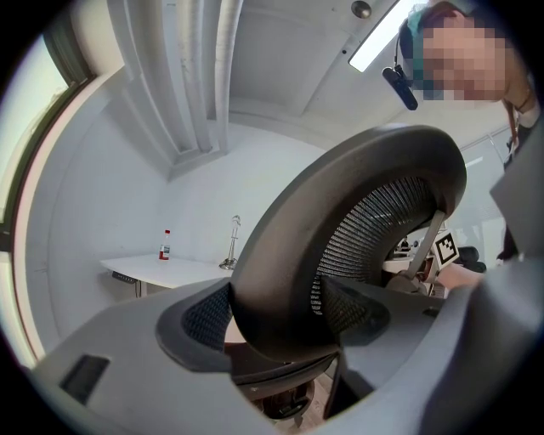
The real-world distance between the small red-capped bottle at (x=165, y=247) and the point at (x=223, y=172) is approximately eighty-eight centimetres.
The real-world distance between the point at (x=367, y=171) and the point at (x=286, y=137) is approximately one hundred eighty-six centimetres.
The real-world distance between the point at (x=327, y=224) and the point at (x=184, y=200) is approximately one hundred thirty-four centimetres.
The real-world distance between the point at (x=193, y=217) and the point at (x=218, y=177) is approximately forty-seven centimetres.
